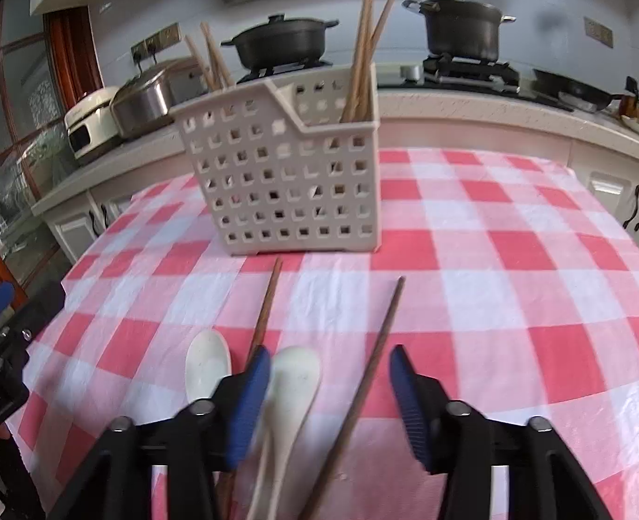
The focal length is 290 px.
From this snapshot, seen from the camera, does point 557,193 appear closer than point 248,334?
No

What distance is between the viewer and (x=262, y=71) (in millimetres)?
595

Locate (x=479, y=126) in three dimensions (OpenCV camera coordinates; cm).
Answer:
(25.5, -22.3, 38.1)

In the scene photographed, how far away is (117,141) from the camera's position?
0.774m

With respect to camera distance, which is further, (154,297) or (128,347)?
(154,297)

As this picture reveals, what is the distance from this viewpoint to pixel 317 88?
0.734 ft

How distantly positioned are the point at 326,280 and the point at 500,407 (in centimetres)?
15.3

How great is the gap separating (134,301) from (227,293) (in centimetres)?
11.1

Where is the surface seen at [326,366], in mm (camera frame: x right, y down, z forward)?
(4, 63, 164)

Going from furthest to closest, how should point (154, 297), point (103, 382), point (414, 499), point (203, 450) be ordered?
1. point (154, 297)
2. point (103, 382)
3. point (414, 499)
4. point (203, 450)

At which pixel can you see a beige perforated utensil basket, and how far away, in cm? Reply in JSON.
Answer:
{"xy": [280, 170], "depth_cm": 20.1}

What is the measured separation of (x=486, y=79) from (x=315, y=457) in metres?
0.740

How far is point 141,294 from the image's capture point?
0.251 metres

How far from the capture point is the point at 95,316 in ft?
0.783

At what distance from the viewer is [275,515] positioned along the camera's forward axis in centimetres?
9.8

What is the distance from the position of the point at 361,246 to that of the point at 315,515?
7.64 inches

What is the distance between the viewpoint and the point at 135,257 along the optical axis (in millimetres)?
313

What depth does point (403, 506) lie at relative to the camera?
0.093 m
